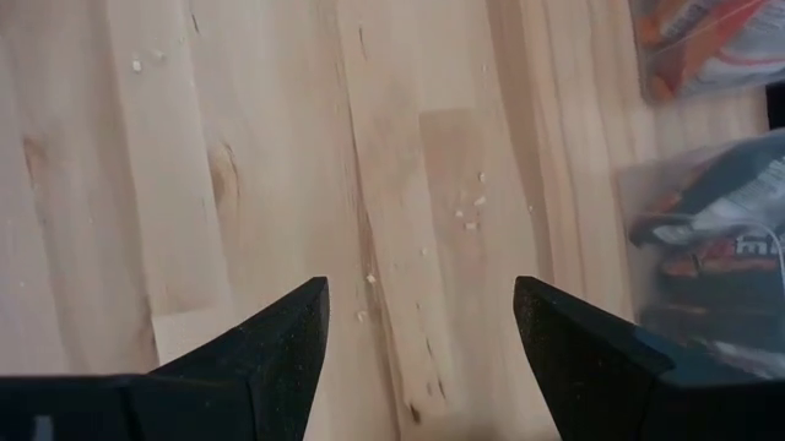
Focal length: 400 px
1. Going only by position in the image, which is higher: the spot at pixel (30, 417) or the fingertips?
the fingertips
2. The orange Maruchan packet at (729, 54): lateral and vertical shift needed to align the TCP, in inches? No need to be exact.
right by 9 in, up by 3 in
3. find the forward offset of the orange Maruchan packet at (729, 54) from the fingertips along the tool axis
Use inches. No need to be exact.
8 in
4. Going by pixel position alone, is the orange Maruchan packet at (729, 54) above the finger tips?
yes
